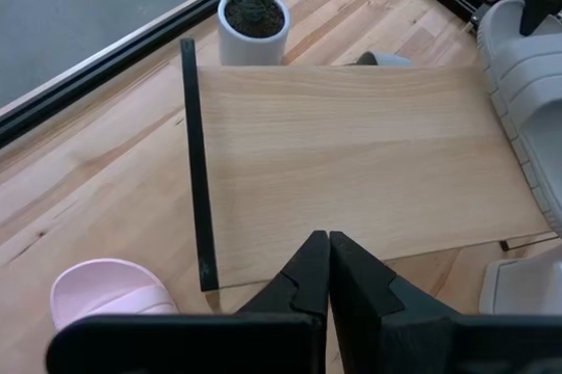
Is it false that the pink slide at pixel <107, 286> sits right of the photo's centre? yes
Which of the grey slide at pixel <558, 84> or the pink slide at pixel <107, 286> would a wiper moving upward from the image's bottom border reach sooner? the pink slide
